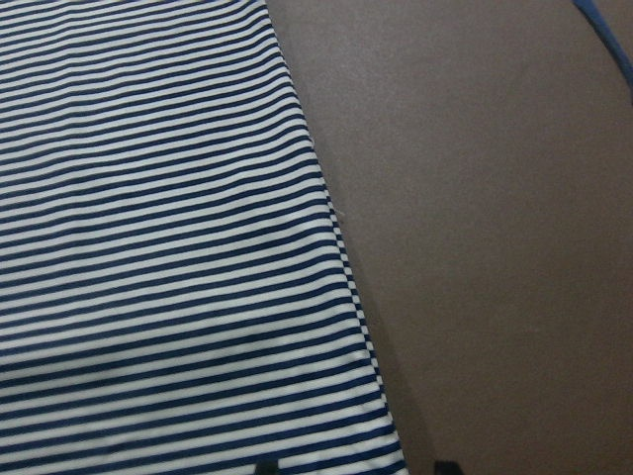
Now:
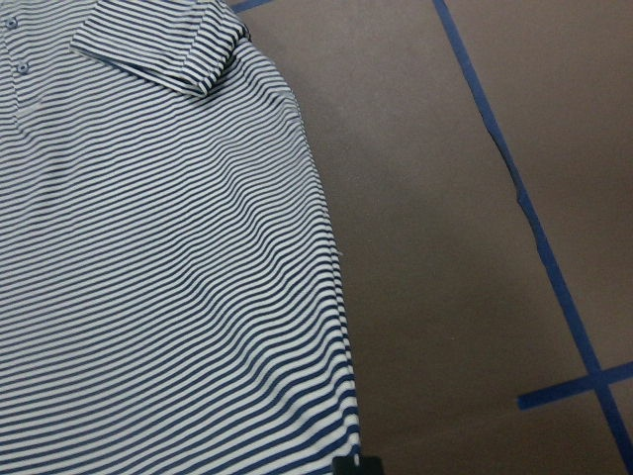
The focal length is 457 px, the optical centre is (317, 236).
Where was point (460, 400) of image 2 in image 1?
[552, 448]
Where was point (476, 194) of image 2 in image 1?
[561, 97]
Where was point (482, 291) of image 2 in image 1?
[582, 249]
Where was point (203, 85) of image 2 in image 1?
out of view
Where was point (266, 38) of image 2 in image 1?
out of view
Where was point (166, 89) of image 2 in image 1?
out of view
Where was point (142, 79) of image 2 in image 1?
out of view
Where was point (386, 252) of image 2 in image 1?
[412, 180]
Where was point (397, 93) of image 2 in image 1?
out of view
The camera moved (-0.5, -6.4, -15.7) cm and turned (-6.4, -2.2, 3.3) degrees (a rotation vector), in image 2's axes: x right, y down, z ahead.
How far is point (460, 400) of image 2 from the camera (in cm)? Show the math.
In image 1: (552, 448)
Lens distortion: small
Without the rotation = (552, 448) rotated by (6.4, 2.2, -3.3) degrees = (574, 379)
Parallax in x = 574 - 460 = 114 px
Pixels from centre = 574 - 317 = 257 px
Depth = (focal length * move right - pixels from centre * move ahead) / parallax = (457 * (-0.5) - 257 * (-15.7)) / 114 = (-228.5 - (-4034.9)) / 114 = 3806.4 / 114 = 33.4 cm
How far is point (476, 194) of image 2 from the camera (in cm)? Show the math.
In image 1: (561, 97)
Lens distortion: small
Without the rotation = (561, 97) rotated by (6.4, 2.2, -3.3) degrees = (585, 20)
Parallax in y = 20 - 194 = -174 px
Pixels from centre = 20 - 236 = -216 px
Depth = (focal length * move down - pixels from centre * move ahead) / parallax = (457 * (-6.4) - (-216) * (-15.7)) / (-174) = (-2924.8 - 3391.2) / (-174) = -6316 / (-174) = 36.3 cm
